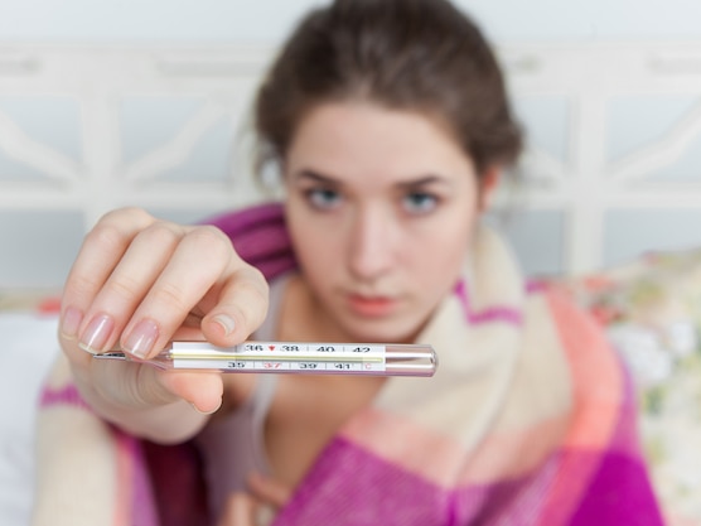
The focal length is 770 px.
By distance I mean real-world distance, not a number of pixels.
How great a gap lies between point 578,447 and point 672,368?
0.75 ft

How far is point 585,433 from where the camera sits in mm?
653

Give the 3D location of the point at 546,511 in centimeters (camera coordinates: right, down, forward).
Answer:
(16, 20, 62)

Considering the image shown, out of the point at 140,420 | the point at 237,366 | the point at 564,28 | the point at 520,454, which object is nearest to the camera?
the point at 237,366

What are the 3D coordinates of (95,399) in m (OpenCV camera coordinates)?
(-0.17, 0.09, 0.52)

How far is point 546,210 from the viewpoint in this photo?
1.00 metres

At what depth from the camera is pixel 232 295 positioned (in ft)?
1.21

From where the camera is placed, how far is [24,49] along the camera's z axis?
97 centimetres

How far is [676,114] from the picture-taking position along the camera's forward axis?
37.0 inches

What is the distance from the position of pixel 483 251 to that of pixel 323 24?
0.28 meters

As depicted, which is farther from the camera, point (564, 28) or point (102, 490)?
point (564, 28)

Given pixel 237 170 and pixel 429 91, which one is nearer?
pixel 429 91

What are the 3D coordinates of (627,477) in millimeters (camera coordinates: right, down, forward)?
(227, 176, 623)

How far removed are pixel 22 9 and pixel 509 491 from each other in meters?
0.79

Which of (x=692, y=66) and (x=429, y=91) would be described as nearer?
(x=429, y=91)

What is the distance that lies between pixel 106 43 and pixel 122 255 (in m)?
0.65

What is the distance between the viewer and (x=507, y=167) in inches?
32.0

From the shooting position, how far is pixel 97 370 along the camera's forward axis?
0.46m

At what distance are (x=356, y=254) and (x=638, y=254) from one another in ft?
1.77

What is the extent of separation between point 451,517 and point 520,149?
40 centimetres

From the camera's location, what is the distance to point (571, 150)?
972mm

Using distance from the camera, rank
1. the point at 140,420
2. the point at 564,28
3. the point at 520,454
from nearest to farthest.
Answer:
the point at 140,420, the point at 520,454, the point at 564,28

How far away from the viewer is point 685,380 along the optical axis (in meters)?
0.81
